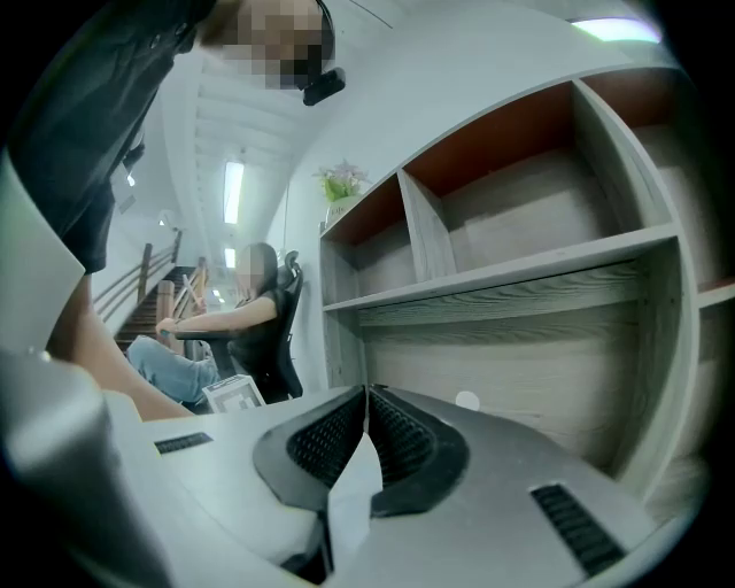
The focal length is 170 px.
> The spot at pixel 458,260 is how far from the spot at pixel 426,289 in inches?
~5.9 in
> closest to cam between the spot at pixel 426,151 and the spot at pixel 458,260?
the spot at pixel 426,151
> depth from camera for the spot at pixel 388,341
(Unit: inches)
~17.7 in
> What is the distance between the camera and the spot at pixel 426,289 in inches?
~8.8 in
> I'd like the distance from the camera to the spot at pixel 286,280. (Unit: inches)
~34.6 in
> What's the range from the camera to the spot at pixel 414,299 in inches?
~12.9 in
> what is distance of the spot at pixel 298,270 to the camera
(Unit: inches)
~37.3 in
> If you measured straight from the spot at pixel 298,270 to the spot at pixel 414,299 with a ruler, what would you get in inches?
~31.7 in
